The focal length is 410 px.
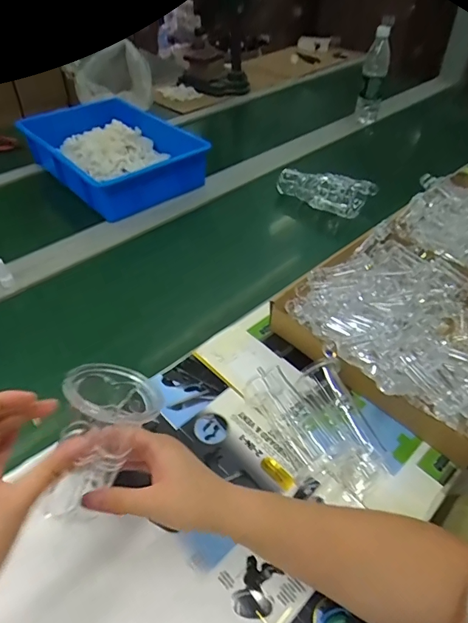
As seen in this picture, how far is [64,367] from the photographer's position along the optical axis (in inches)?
35.73

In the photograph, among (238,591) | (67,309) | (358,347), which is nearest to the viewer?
(238,591)

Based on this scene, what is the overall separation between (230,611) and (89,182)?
2.399 ft

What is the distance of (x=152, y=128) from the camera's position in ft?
3.375

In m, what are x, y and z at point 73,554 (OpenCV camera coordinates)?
(-0.150, 0.227, 0.385)

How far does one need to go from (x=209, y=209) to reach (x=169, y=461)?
28.52 inches

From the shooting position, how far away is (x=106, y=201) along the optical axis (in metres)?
0.814

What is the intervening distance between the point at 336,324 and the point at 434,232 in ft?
0.978

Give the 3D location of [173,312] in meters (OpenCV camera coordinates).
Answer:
(-0.148, 0.002, 1.013)

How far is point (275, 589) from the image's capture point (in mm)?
382

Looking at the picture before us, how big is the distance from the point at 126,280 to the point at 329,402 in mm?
627

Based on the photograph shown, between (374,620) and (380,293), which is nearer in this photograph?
(374,620)

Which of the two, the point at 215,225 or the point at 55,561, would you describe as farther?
the point at 215,225

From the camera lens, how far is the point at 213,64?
1404 millimetres

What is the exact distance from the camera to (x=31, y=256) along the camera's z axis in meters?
0.740

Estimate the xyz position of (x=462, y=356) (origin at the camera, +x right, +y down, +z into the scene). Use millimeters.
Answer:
(274, 54, 495)

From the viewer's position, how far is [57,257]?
77.6cm

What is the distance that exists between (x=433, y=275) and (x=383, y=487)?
333 millimetres

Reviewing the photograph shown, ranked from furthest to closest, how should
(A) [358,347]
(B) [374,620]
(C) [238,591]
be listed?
(A) [358,347]
(C) [238,591]
(B) [374,620]

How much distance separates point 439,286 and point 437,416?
0.228 meters

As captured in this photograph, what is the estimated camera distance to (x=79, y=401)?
0.948ft

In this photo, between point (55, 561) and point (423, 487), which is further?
point (423, 487)

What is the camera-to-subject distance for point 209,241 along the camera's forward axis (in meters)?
0.982
